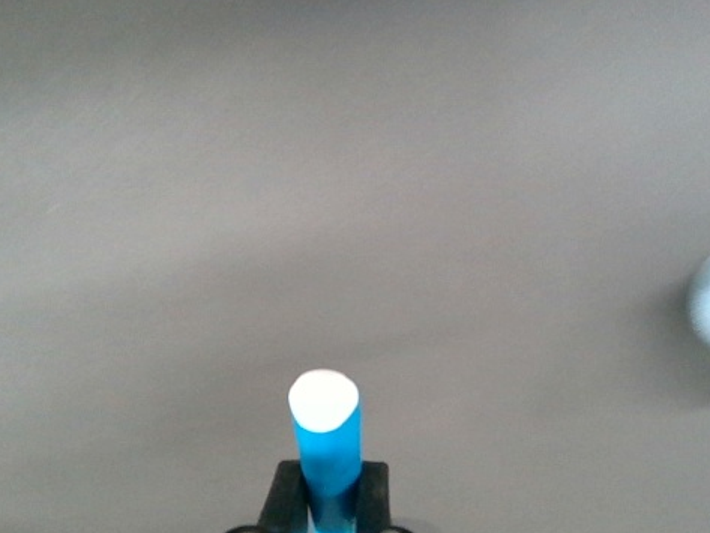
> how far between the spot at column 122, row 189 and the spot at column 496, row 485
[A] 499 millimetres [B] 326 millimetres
B
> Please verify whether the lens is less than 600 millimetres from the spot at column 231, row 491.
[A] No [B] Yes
B
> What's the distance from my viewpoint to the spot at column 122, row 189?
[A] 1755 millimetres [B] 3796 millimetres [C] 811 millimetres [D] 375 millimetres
D
